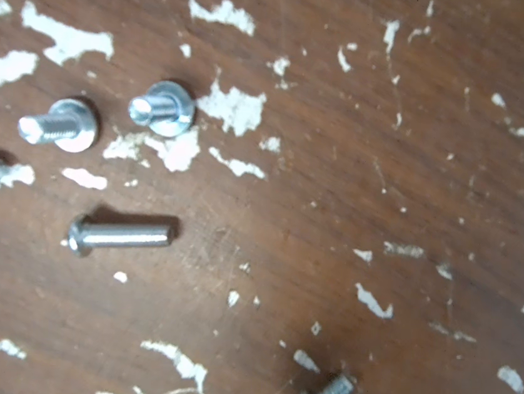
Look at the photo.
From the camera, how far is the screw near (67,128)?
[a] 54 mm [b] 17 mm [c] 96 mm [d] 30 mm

[c] 96 mm

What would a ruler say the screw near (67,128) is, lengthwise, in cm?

1.7 cm

